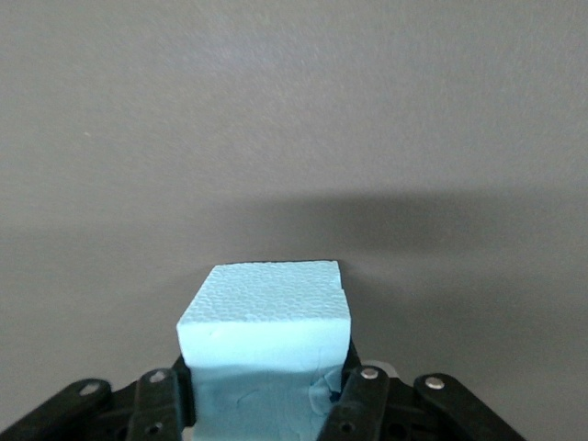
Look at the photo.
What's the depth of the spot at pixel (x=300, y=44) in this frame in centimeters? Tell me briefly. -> Close to 16 centimetres.
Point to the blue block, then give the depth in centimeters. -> (x=266, y=321), 12 centimetres
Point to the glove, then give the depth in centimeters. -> I can't answer that: there isn't a glove in the photo.
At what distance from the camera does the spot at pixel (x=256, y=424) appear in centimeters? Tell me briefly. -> About 13 centimetres from the camera.
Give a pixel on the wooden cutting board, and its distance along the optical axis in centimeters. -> I don't see any wooden cutting board in this image.
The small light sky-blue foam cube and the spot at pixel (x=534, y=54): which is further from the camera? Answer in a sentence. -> The more distant is the spot at pixel (x=534, y=54).
